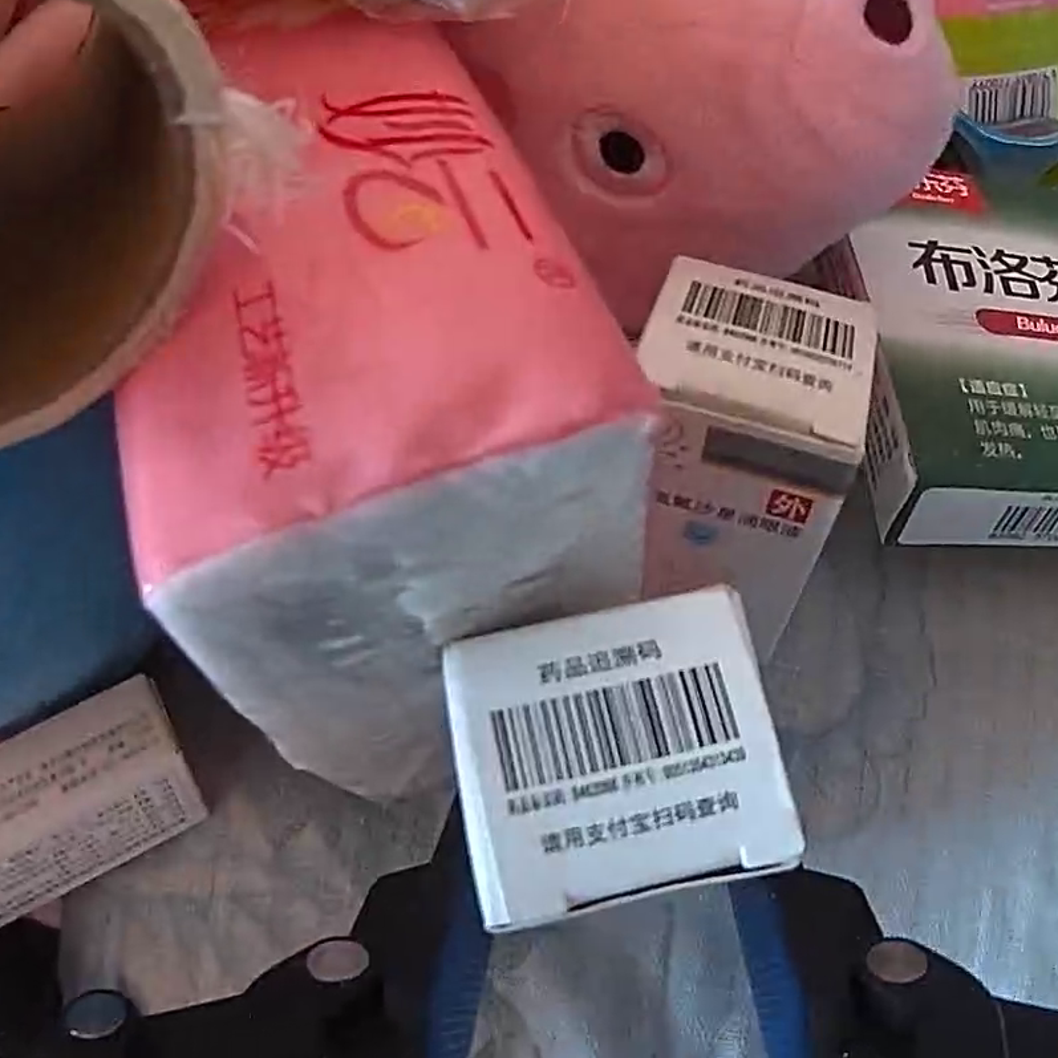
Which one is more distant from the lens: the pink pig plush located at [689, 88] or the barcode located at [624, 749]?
The pink pig plush

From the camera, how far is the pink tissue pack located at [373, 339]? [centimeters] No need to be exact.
6 centimeters

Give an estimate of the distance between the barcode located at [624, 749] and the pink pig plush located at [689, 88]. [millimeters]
85 millimeters

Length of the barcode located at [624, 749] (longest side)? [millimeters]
21 millimeters

